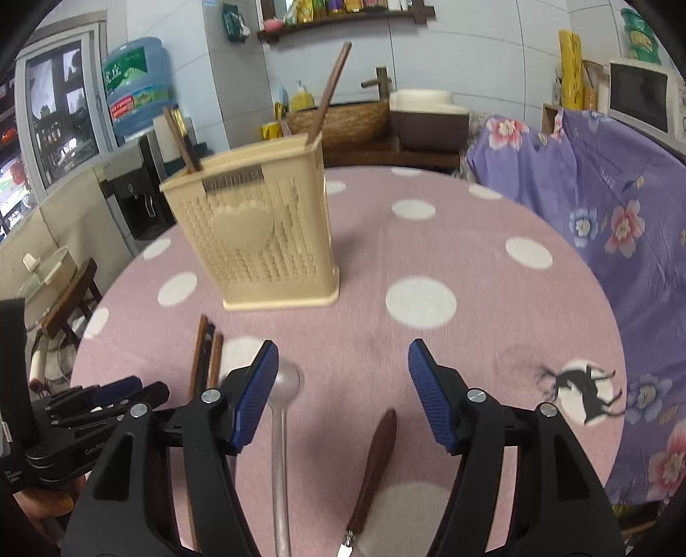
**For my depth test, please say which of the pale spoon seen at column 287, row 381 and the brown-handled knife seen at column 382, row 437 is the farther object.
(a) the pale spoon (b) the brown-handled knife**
a

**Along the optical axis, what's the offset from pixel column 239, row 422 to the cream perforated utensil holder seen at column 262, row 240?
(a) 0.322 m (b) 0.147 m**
b

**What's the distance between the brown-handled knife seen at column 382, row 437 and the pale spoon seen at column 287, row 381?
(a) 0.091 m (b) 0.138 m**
a

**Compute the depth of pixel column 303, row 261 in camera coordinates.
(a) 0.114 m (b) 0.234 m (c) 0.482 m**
b

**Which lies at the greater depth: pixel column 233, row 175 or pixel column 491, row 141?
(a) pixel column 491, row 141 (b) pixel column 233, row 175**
a

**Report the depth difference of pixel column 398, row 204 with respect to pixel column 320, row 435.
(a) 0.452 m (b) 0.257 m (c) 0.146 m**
b

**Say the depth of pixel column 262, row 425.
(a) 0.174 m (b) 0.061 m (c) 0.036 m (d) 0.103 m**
a

